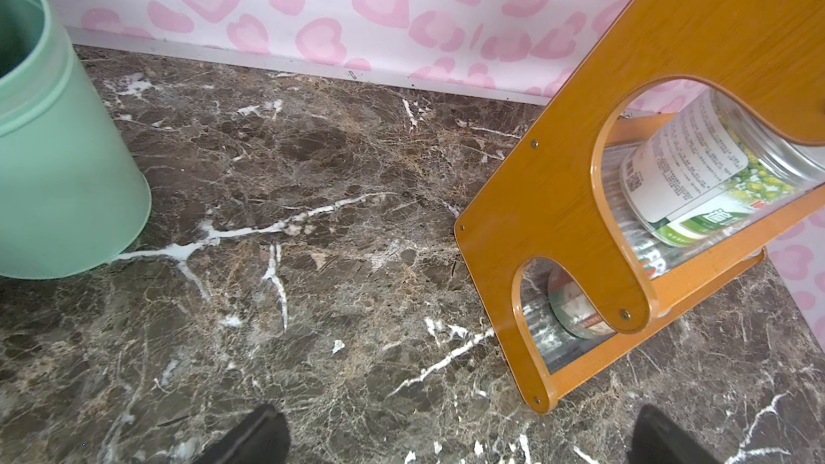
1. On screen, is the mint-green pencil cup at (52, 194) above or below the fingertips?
above
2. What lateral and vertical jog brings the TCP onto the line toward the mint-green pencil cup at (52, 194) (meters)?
left: 0.224 / up: 0.010
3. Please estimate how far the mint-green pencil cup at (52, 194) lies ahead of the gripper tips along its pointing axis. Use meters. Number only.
0.121
